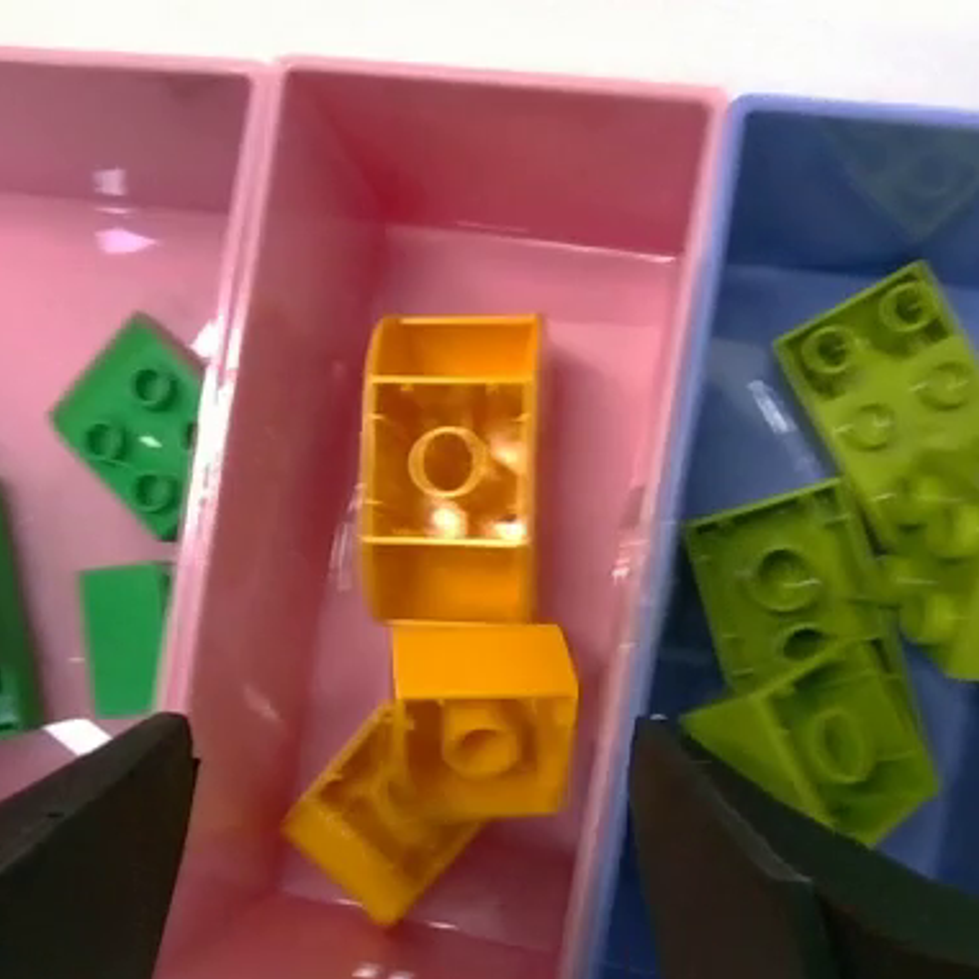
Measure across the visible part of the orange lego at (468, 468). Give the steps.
Actual size ~ 3.2 cm
Edges: (360, 466), (532, 470)
Apparent size = sqrt((532 - 360)**2 + (470 - 466)**2) = 172 px
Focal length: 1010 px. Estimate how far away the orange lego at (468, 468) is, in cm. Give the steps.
Depth = focal length * actual size / apparent size = 1010 * 3.2 / 172 = 18.8 cm
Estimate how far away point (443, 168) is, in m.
0.194
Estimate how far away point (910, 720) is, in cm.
18.1
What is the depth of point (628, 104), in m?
0.157
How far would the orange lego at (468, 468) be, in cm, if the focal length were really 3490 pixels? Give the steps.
Depth = focal length * actual size / apparent size = 3490 * 3.2 / 172 = 64.9 cm
